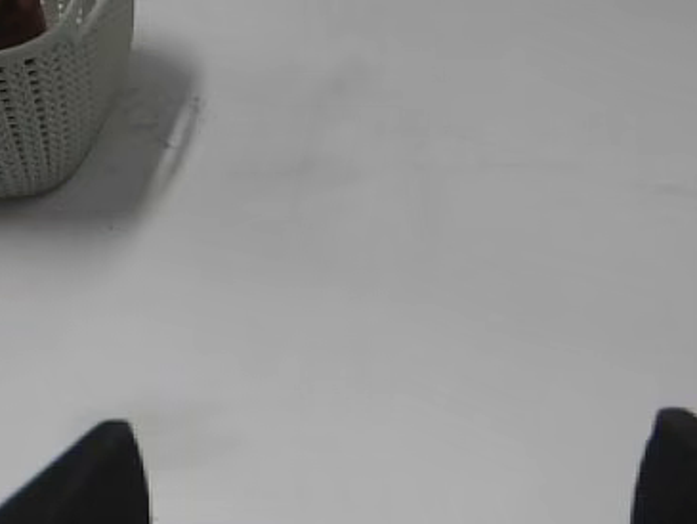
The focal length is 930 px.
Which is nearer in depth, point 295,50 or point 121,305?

That's point 121,305.

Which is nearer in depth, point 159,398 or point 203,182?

That's point 159,398.

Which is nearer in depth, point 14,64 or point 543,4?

That's point 14,64.

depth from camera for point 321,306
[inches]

It's roughly 15.4 in from the lens.

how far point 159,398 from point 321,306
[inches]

That's roughly 3.0 in.

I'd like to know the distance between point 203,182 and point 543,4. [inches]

I'd say 9.2 in.

